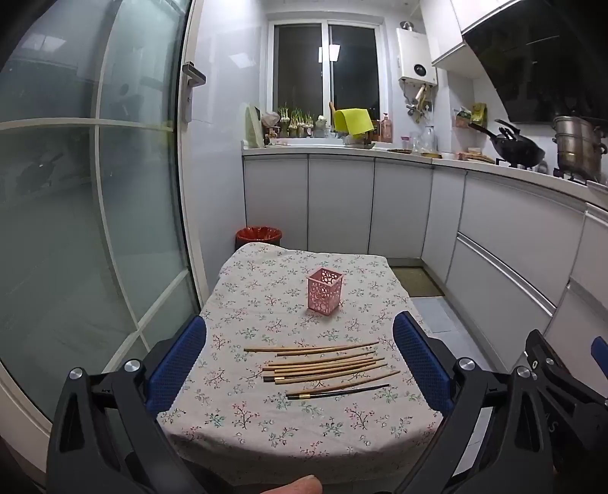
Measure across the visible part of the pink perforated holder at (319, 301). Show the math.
Actual span ≈ 12.5 cm
Edges: (320, 313), (326, 269)
Span in pixels = √((326 − 320)² + (313 − 269)²) = 44 px
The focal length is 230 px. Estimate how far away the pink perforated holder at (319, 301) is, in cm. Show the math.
Distance = focal length × actual span / span in pixels = 230 × 12.5 / 44 = 65.3 cm
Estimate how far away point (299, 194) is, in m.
1.416
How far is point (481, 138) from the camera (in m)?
1.255
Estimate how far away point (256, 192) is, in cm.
142.8
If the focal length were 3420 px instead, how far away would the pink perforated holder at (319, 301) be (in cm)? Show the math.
Distance = focal length × actual span / span in pixels = 3420 × 12.5 / 44 = 971.6 cm
